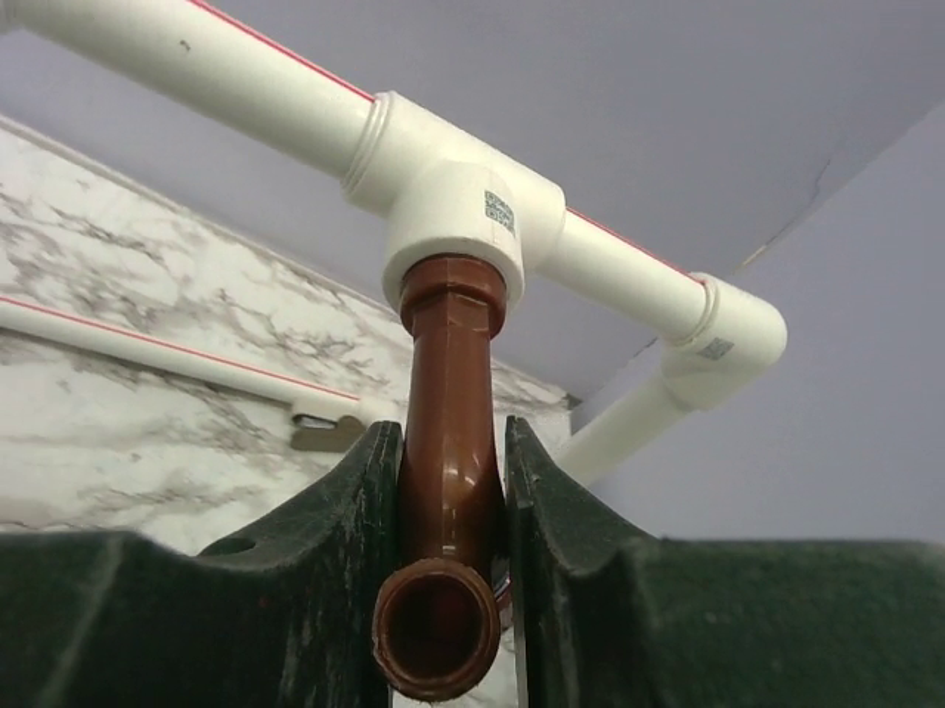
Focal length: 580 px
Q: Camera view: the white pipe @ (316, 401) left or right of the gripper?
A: Left!
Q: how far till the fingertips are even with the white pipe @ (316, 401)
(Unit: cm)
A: 23.7 centimetres in the pointing direction.
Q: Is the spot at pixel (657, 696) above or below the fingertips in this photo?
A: The spot at pixel (657, 696) appears below the fingertips in the photo.
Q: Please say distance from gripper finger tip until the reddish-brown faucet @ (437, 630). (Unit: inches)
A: Roughly 2.2 inches.
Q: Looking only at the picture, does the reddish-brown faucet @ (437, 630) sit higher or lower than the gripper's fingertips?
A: The reddish-brown faucet @ (437, 630) is lower in the picture.
